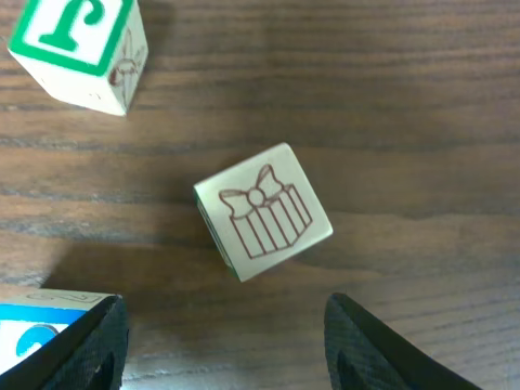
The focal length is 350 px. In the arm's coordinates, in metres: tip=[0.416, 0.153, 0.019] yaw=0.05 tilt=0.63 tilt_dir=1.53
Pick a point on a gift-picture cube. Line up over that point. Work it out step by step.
Gift-picture cube: pixel (78, 42)
Where the gripper would land: (216, 309)
Offset right in the picture ≈ -0.041 m
Offset up in the picture ≈ 0.078 m
Picture right, in the arm's axes = (cos(yaw), sin(yaw)) = (cos(0.05), sin(0.05)) = (0.999, 0.050)
Picture up, in the arm's axes = (-sin(yaw), cos(yaw)) = (-0.050, 0.999)
Move = offset right · picture right + offset up · picture up = -0.041 · (0.999, 0.050) + 0.078 · (-0.050, 0.999) = (-0.045, 0.076) m
Target = tip + move = (0.416, 0.153) + (-0.045, 0.076) = (0.371, 0.229) m
Distance to move = √((-0.045)² + 0.076²) = 0.088 m
Lined up to begin with (within 0.02 m)? 0.088 ≥ 0.02, so no
